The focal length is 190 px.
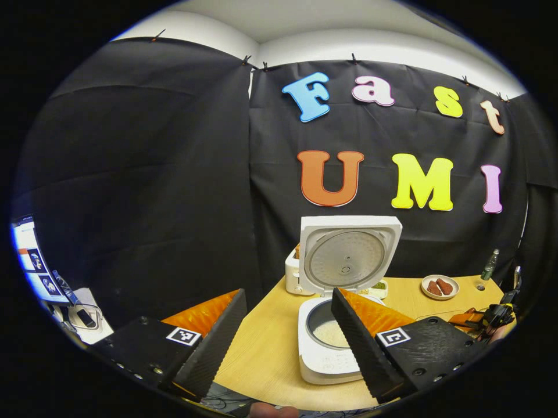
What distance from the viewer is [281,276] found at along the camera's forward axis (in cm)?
98.7

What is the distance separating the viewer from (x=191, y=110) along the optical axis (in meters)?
0.593

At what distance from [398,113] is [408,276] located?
0.918 m

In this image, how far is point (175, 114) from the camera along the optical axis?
0.541 m

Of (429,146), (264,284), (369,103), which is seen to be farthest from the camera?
(264,284)

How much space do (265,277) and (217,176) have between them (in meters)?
0.690

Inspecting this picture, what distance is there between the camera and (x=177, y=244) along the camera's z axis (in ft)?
2.044

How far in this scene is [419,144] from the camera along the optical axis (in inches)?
24.73

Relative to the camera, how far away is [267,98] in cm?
85.2

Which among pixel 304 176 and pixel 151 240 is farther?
pixel 304 176

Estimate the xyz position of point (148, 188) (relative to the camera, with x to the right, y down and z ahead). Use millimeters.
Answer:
(-454, -81, 523)

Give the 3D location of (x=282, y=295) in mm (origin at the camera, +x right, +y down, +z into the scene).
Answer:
(8, 366, 620)

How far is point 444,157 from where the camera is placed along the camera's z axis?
22.81 inches

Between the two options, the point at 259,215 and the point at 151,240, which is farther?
the point at 259,215

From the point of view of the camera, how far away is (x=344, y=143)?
0.779 meters

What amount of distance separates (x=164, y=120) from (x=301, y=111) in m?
0.648

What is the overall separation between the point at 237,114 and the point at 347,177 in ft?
2.104

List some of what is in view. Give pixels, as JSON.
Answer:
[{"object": "green-labelled bottle", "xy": [487, 266]}, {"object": "white rice cooker", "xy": [326, 354]}, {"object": "wooden table", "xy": [268, 354]}]
